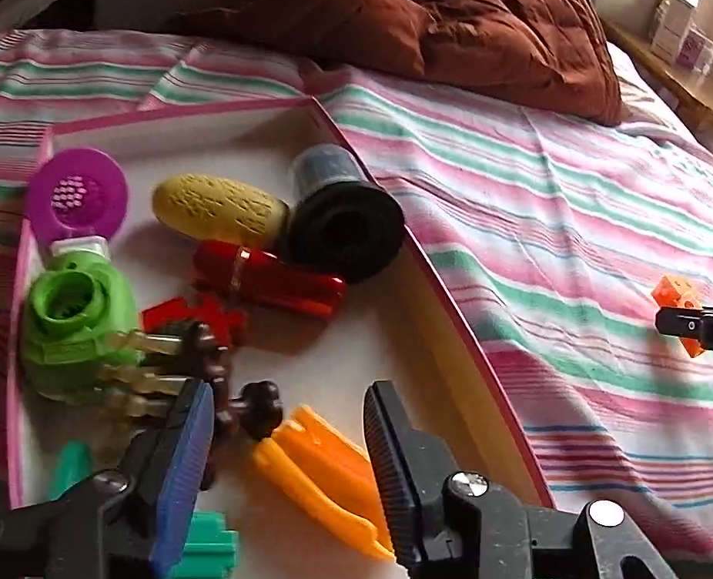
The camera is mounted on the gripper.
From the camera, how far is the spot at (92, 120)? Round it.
about 26 centimetres
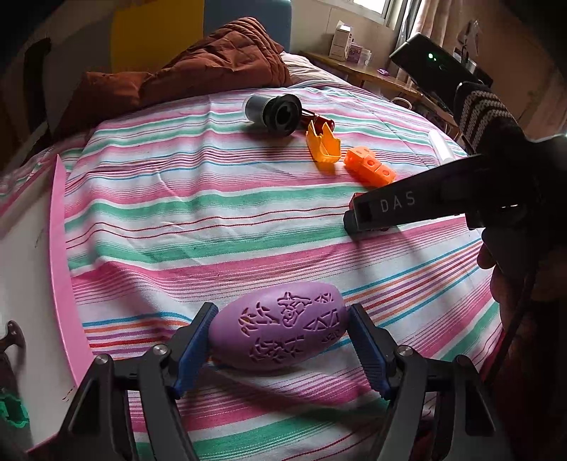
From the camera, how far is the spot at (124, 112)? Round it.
about 24 centimetres
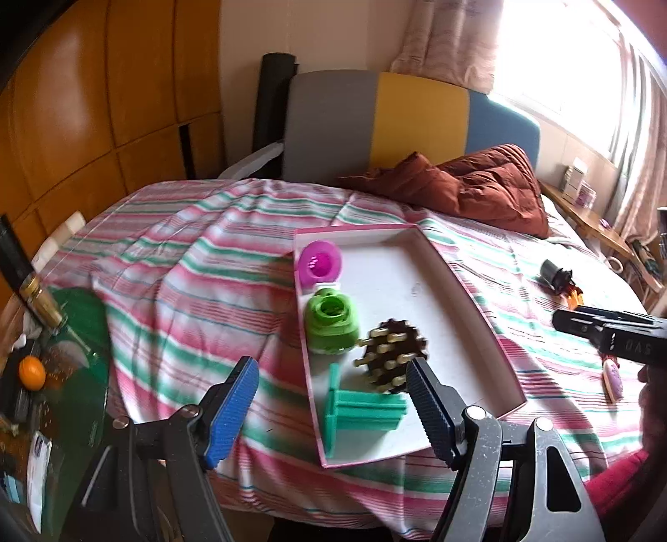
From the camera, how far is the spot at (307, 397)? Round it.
about 21 centimetres
